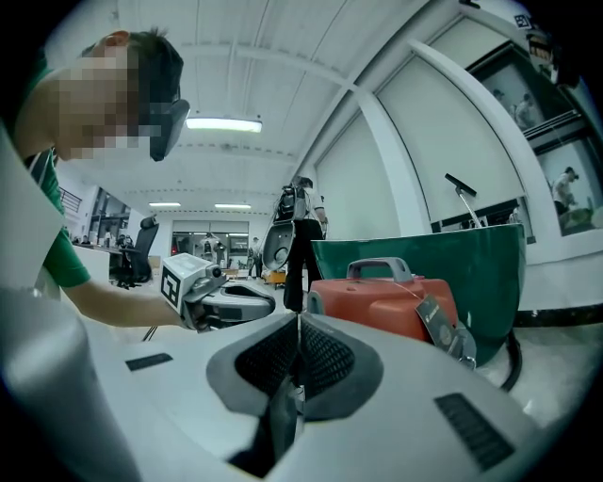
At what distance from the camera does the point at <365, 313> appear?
It's roughly 14.7 centimeters from the lens.

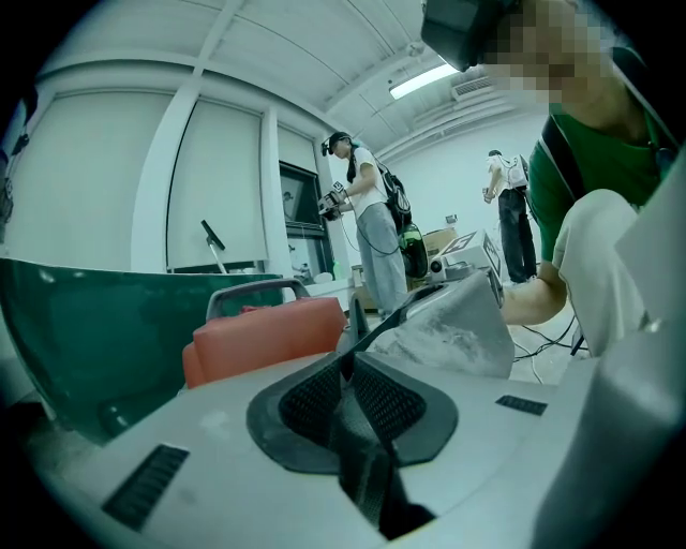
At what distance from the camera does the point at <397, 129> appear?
It's roughly 226.8 centimeters from the lens.

